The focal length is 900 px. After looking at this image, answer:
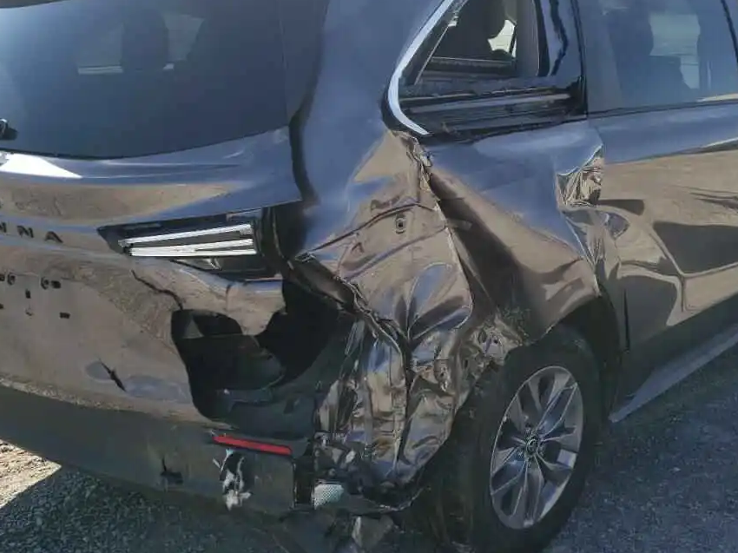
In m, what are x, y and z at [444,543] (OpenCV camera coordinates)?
(0.24, 0.84, 2.85)

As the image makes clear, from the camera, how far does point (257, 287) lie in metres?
2.16

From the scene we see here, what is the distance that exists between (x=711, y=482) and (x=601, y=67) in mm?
1689

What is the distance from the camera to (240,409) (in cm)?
236

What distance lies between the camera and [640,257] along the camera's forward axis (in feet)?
10.6

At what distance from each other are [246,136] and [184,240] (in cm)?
29

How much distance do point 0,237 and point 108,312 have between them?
1.21 ft

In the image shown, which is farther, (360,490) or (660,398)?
(660,398)

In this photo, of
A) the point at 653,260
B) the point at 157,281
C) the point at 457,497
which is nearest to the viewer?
the point at 157,281

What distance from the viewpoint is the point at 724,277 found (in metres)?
3.85

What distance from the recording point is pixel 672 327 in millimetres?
3580

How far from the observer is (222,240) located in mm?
2149

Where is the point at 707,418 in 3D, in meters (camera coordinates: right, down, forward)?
(1.54, 0.65, 4.03)

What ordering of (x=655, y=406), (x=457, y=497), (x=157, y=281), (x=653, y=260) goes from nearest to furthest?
1. (x=157, y=281)
2. (x=457, y=497)
3. (x=653, y=260)
4. (x=655, y=406)

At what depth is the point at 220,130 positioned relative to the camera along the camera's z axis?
226 cm

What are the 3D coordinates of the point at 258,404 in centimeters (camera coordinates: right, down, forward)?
(-28, 33, 236)

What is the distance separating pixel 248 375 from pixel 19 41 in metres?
1.27

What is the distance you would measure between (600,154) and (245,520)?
1623 mm

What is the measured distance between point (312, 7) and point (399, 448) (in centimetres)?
118

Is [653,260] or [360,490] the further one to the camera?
[653,260]

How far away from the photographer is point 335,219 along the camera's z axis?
7.10 feet

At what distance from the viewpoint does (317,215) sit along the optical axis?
2153 millimetres

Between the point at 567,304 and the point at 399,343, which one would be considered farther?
the point at 567,304
